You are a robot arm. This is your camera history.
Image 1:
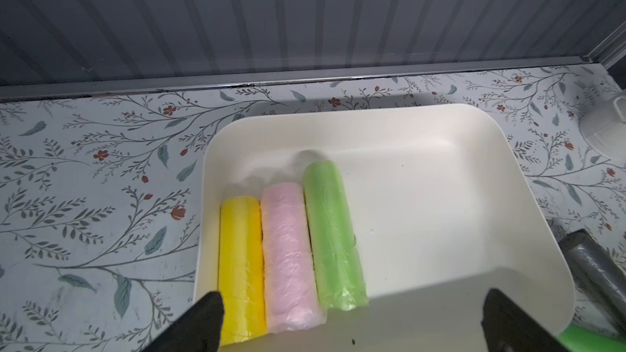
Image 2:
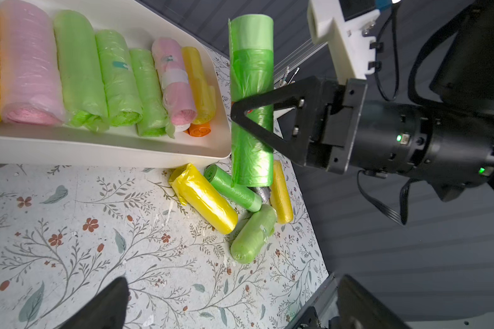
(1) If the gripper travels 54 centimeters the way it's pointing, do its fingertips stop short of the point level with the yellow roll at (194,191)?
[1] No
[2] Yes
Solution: 1
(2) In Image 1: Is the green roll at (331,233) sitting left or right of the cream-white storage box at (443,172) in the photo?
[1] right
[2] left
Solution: 2
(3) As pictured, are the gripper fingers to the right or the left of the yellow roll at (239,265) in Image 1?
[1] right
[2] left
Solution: 1
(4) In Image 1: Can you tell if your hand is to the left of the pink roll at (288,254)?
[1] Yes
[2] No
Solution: 2
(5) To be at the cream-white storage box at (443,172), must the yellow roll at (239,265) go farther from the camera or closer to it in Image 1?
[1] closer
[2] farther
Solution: 2
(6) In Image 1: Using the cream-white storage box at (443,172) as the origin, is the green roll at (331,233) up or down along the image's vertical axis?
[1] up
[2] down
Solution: 2
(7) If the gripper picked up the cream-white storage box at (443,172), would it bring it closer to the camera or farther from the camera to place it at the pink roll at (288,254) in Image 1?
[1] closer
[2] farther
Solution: 1
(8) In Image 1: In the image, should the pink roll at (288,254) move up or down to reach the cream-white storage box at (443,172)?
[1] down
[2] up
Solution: 2
